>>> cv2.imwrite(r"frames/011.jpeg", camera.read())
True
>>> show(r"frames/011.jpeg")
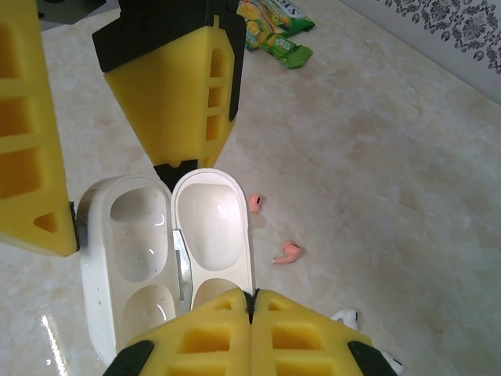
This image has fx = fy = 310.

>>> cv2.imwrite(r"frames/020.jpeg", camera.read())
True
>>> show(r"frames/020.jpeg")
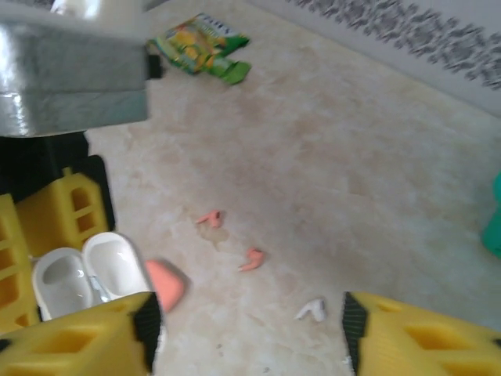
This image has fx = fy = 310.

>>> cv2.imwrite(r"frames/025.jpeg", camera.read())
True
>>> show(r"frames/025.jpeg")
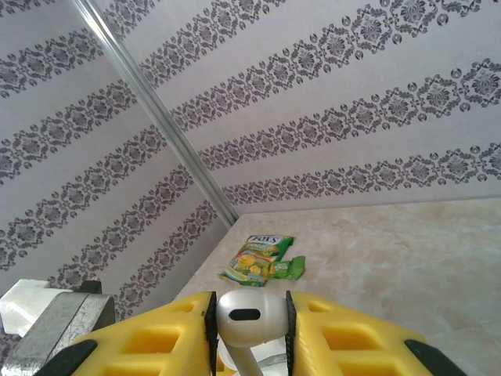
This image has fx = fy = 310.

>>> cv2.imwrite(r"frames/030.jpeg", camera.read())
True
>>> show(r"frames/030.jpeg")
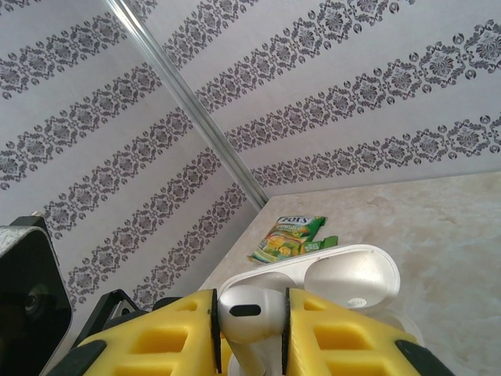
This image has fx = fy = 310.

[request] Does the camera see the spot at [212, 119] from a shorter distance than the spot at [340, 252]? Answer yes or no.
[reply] no
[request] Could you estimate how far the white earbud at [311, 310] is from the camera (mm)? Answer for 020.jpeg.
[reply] 319 mm
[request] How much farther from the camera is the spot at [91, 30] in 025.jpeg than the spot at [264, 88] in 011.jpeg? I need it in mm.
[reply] 268 mm
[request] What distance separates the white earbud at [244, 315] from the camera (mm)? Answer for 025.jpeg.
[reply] 82 mm
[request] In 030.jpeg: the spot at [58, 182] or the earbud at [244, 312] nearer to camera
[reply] the earbud at [244, 312]
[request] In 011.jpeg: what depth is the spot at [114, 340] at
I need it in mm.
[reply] 82 mm
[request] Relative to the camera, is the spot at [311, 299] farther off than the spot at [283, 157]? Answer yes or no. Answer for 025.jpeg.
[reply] no
